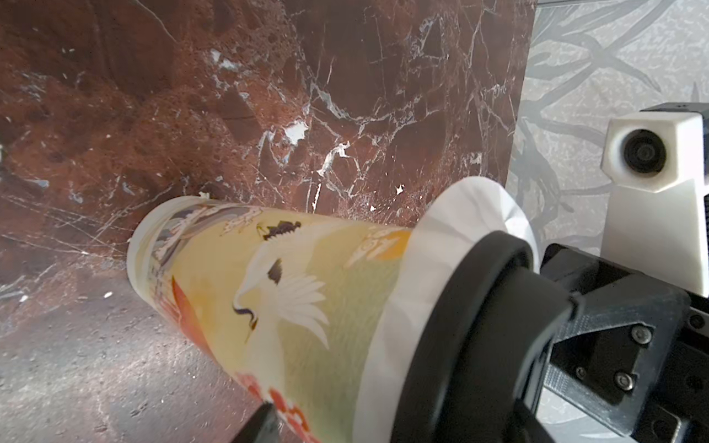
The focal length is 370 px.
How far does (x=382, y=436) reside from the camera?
7.9 centimetres

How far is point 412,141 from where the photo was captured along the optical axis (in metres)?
0.40

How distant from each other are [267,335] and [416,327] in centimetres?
4.7

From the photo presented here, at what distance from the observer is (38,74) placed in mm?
155

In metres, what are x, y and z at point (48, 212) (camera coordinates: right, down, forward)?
(-0.128, -0.004, 0.166)

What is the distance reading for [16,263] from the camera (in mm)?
162

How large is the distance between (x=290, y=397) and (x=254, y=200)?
0.17 metres

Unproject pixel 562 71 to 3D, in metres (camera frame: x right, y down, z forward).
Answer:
(0.427, -0.287, 0.720)

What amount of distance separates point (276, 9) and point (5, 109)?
0.479 ft

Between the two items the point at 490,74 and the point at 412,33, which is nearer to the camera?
the point at 412,33

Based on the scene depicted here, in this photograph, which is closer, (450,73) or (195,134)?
(195,134)

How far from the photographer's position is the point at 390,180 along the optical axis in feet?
1.22

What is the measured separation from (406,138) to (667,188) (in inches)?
9.85

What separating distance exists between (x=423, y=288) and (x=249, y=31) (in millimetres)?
200

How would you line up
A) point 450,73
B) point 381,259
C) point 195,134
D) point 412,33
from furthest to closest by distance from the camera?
point 450,73, point 412,33, point 195,134, point 381,259

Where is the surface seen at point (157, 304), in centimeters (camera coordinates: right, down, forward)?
(-8.7, 3.5, 17.5)

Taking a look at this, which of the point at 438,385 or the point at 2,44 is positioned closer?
the point at 438,385

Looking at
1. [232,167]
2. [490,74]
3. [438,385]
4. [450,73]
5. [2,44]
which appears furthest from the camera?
[490,74]

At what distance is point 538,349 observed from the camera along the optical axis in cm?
7.7

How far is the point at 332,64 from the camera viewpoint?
11.03 inches

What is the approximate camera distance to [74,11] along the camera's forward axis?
160 mm

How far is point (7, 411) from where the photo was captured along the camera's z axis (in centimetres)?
16.9
